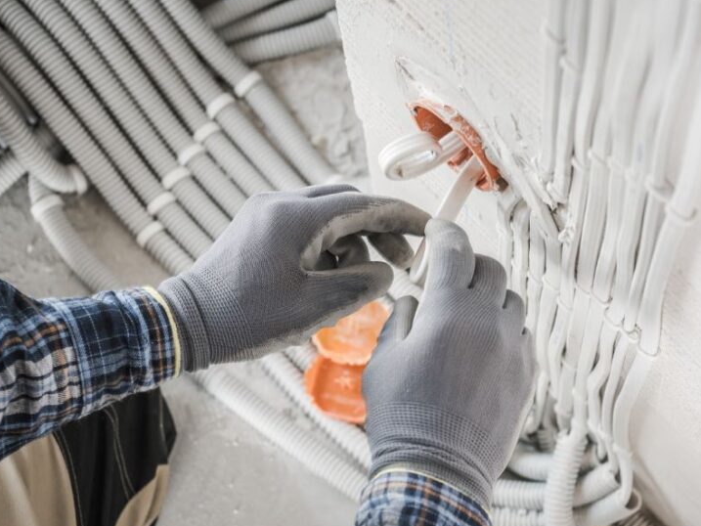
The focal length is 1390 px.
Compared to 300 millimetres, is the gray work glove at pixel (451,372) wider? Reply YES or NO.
NO.
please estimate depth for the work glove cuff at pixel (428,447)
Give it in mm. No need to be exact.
954 millimetres.
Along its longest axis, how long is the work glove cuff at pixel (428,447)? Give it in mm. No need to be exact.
98 millimetres.
